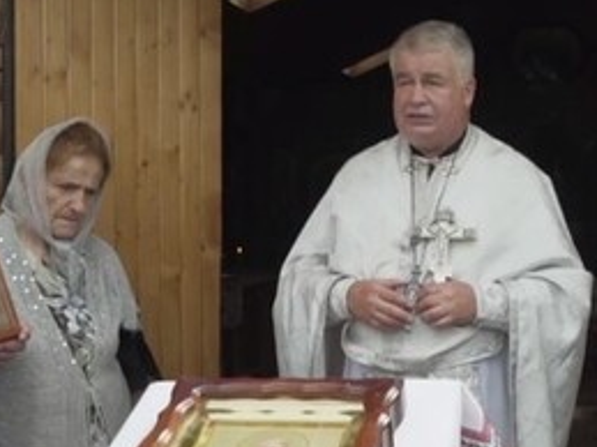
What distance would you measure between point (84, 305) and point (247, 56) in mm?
7640

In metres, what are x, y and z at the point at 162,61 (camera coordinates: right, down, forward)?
(-0.50, -0.61, 4.11)

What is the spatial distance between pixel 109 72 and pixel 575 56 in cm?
755

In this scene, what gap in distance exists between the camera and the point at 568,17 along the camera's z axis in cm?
1038

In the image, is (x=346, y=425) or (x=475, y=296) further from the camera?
(x=475, y=296)

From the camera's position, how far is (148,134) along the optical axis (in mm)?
4068

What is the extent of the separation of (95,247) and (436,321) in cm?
115

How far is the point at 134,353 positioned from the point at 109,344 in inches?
7.5

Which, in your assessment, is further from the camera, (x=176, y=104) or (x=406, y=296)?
(x=176, y=104)

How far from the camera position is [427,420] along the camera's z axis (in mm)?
1723

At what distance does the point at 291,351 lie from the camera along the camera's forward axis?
3129mm

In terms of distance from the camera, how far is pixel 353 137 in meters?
11.8

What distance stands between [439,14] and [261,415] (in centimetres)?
846

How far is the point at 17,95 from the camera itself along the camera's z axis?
151 inches

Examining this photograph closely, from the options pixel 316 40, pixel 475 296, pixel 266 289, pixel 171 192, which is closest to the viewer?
pixel 475 296

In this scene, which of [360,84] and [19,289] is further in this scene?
[360,84]

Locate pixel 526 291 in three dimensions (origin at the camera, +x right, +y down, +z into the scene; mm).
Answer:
(638, 190, 2964)

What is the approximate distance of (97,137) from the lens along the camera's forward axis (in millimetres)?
3285

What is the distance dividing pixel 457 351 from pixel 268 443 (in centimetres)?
149

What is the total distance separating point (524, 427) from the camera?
294 cm

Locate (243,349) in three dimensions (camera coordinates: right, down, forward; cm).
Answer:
(-36, 85, 731)

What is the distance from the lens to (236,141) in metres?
11.4

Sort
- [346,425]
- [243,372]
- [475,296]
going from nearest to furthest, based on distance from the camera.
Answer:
[346,425] → [475,296] → [243,372]
